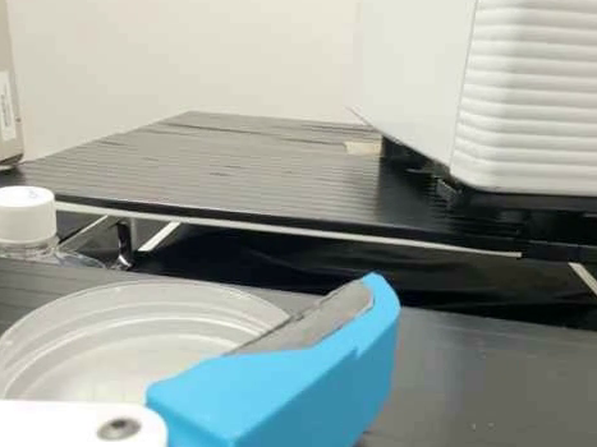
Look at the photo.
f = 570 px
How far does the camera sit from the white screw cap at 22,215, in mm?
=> 361 millimetres
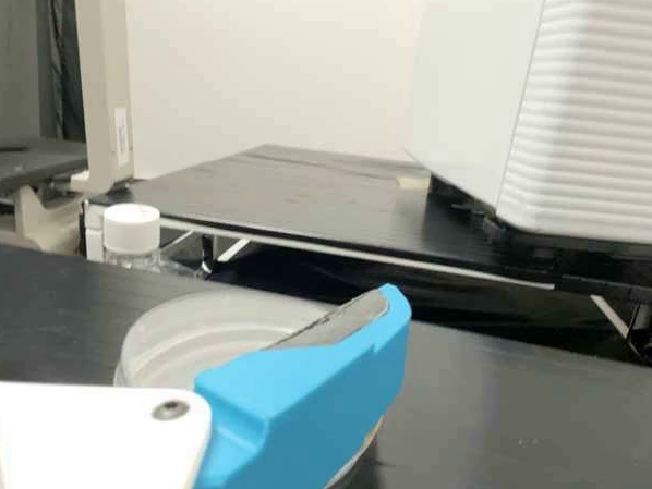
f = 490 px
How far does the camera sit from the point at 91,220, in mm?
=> 442 millimetres
